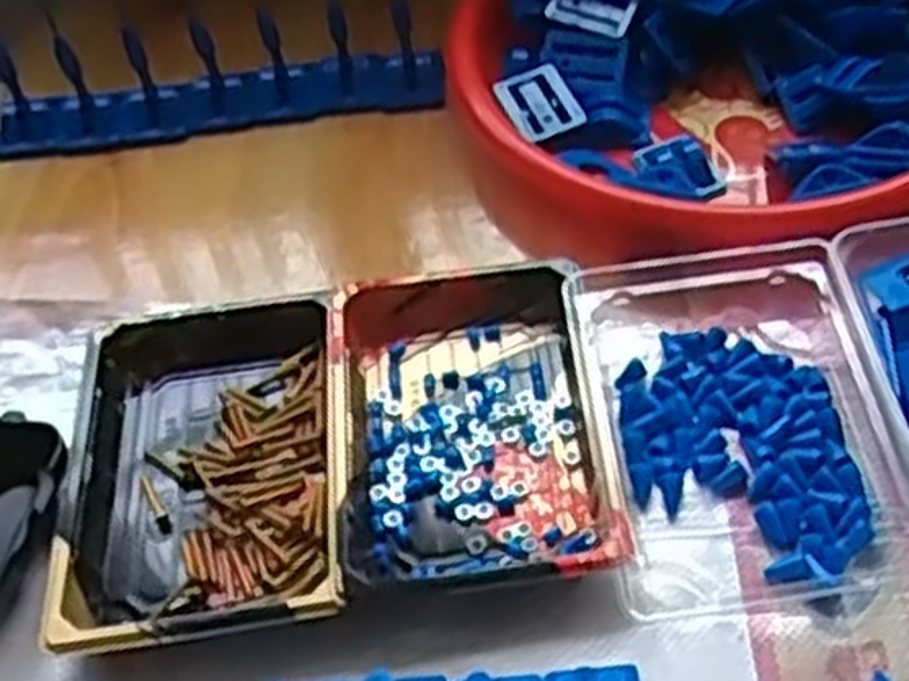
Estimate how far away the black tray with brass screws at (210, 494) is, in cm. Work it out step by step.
Endpoints: (187, 309), (187, 641)
True size: about 13.7 cm
Size in pixels = 641 - 309 = 332 px
Focal length: about 1230 px
Distance = focal length * true size / size in pixels = 1230 * 13.7 / 332 = 50.8 cm
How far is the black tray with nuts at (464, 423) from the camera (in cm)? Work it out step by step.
Endpoints: (483, 268), (481, 583)
True size: about 12.9 cm
Size in pixels = sqrt((483 - 481)^2 + (583 - 268)^2) = 315 px
Distance = focal length * true size / size in pixels = 1230 * 12.9 / 315 = 50.4 cm
